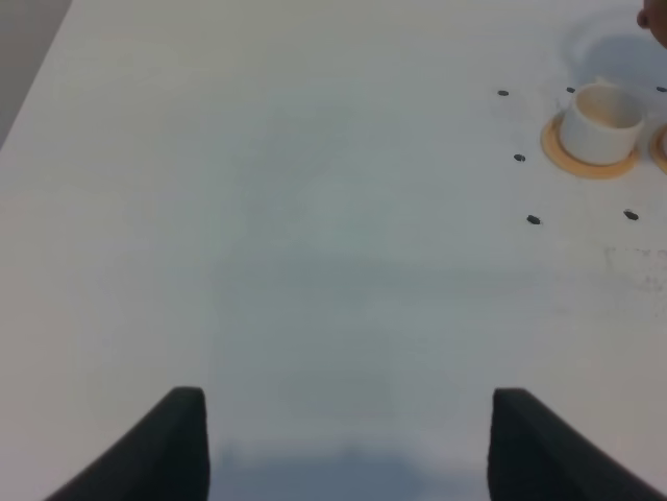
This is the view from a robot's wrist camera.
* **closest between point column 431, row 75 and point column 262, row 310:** point column 262, row 310
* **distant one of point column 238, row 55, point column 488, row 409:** point column 238, row 55
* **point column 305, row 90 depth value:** 49cm
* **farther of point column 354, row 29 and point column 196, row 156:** point column 354, row 29
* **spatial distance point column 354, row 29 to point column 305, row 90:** 9cm
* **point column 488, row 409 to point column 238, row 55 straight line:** 35cm
